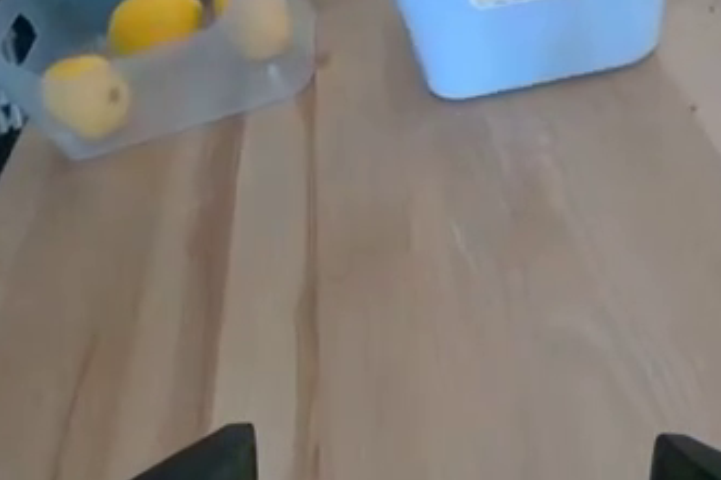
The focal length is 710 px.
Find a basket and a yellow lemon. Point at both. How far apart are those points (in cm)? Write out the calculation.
Basket: pixel (192, 79), depth ≈ 42.5 cm
Yellow lemon: pixel (159, 14), depth ≈ 44.0 cm
Gap in the image plane ≈ 5.3 cm
Depth gap = 44.0 − 42.5 = 1.5 cm
Distance = √(gap in the image plane² + depth gap²) = √(5.3² + 1.5²) = 5.5 cm
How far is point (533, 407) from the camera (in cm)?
25.5
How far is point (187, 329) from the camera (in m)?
0.332
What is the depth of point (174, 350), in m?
0.326
